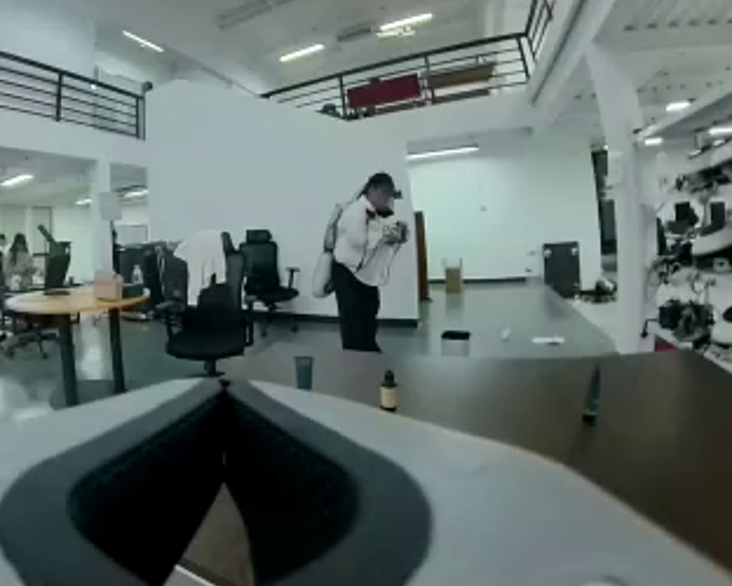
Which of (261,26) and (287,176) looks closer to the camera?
(287,176)

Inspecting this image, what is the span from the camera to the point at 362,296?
8.503ft

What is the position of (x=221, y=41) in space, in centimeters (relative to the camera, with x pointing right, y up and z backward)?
(-280.4, 547.3, -598.3)

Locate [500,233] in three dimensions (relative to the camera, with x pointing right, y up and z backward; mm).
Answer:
(2164, 877, -5840)

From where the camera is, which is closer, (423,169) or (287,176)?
(287,176)

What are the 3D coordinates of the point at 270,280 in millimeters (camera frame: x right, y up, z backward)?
(-1093, 130, -4107)

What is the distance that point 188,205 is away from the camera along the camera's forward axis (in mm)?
4290

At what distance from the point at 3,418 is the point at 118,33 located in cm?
666.1

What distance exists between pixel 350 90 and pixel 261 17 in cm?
319.0

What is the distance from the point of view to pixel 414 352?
10.841ft

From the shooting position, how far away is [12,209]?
419.0cm

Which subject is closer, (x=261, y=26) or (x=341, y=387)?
(x=341, y=387)

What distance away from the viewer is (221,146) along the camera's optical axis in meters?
4.048

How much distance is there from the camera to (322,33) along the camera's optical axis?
22.791 ft

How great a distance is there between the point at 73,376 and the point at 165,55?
6.981 m

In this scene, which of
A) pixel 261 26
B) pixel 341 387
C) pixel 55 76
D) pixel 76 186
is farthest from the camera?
pixel 261 26

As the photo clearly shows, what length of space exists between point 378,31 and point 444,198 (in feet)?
13.925

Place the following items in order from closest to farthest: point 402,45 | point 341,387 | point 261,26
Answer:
point 341,387 < point 261,26 < point 402,45

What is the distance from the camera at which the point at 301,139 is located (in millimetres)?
3888

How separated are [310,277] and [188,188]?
2115mm

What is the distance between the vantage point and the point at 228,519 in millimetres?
421

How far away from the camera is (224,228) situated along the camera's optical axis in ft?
13.988

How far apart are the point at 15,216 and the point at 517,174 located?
29.016 ft
